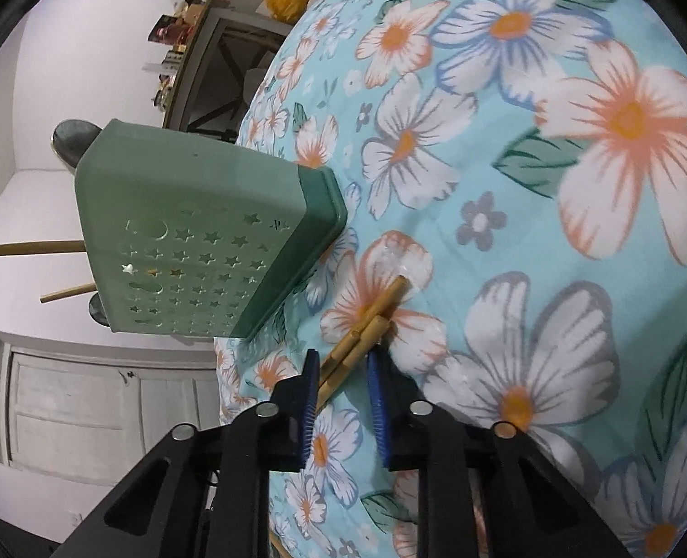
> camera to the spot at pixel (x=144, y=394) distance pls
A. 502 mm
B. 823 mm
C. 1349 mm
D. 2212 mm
C.
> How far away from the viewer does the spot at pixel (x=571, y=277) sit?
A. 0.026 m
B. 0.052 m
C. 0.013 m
B.
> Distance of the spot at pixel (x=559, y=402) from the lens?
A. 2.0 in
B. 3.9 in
A.
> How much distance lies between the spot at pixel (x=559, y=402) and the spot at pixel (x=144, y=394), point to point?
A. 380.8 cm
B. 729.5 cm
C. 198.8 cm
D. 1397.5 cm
C.
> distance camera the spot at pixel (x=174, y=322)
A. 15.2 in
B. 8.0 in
B.
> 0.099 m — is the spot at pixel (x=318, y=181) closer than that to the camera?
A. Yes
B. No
B.
